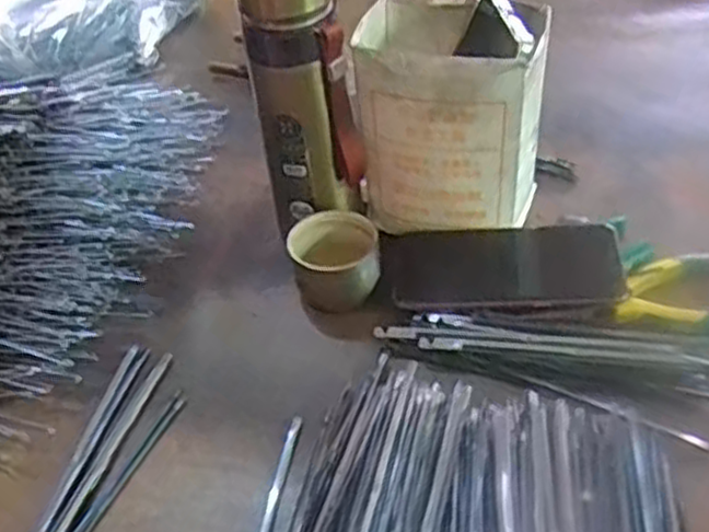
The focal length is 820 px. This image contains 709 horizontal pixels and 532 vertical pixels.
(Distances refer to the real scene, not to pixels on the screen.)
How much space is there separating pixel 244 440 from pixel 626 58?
0.558 m

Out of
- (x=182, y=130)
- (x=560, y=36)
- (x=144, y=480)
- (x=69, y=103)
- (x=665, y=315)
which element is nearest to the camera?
(x=144, y=480)

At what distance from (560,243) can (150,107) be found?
35.4cm

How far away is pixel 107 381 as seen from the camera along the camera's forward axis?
551mm

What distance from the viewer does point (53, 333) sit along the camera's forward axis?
56.3cm

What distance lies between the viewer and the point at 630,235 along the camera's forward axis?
23.95 inches

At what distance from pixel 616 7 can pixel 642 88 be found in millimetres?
163

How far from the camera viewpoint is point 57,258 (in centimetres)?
56.1

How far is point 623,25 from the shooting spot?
86.8 centimetres

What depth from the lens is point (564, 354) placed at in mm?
527

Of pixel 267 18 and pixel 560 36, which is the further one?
pixel 560 36

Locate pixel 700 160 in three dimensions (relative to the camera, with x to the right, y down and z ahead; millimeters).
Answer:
(286, -87, 684)

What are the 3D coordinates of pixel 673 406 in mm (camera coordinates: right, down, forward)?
(193, 85, 499)

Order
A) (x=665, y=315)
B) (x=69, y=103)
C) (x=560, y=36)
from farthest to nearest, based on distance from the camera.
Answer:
1. (x=560, y=36)
2. (x=69, y=103)
3. (x=665, y=315)

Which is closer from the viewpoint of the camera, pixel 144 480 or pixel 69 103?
pixel 144 480

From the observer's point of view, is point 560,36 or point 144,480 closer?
point 144,480

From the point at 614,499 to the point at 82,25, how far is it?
0.723 meters

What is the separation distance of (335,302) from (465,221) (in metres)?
0.115

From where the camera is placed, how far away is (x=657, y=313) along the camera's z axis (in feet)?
1.798

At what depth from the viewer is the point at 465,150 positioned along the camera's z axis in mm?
558

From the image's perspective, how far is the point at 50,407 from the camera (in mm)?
539

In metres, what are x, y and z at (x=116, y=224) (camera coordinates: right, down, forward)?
(-0.171, -0.030, 0.584)

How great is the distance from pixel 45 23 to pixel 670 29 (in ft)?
2.188
